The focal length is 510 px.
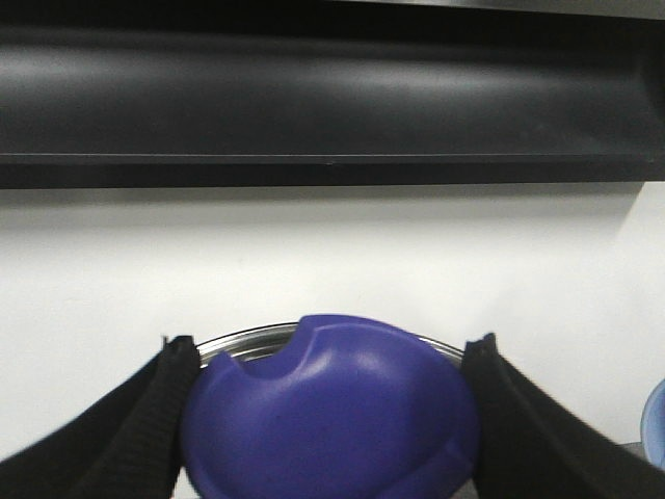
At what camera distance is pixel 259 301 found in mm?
435

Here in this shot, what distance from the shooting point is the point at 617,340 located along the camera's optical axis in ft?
1.70

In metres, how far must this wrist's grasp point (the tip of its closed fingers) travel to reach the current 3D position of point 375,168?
0.26

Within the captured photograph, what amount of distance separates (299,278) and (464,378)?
0.33 m

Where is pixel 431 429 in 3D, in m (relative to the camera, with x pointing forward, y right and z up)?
(0.109, 0.021, -0.043)

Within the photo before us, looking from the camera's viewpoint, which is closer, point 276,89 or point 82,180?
point 82,180

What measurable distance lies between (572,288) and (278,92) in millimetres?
335

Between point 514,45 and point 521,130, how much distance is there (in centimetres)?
6.6

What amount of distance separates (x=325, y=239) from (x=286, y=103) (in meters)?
0.12

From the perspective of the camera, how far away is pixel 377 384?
11.6cm

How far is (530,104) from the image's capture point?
39.8cm

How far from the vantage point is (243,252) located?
42.2 centimetres

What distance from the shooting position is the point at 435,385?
115 mm

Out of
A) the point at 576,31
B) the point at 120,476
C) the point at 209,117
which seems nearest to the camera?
the point at 120,476

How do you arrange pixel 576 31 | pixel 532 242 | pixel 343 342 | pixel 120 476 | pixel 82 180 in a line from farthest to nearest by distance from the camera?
pixel 532 242 → pixel 576 31 → pixel 82 180 → pixel 343 342 → pixel 120 476

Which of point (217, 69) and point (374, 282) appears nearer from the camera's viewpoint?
point (217, 69)

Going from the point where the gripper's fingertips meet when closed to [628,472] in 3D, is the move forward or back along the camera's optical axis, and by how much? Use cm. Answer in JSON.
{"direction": "back", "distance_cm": 4.8}

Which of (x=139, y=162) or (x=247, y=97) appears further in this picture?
(x=247, y=97)

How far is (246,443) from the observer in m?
0.10

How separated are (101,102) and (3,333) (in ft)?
0.66

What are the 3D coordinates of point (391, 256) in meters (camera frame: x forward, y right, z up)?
(0.450, 0.051, -0.024)

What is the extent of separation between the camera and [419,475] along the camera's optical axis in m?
0.10

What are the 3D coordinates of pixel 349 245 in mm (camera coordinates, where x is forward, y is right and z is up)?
(440, 14, -15)

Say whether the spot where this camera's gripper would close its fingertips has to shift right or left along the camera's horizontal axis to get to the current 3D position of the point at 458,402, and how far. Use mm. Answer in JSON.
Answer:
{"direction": "right", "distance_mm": 27}

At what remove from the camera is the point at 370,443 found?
10.9cm

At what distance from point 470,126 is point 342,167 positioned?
4.22 inches

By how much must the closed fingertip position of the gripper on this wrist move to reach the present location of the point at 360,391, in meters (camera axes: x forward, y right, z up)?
(-0.002, 0.006, -0.003)
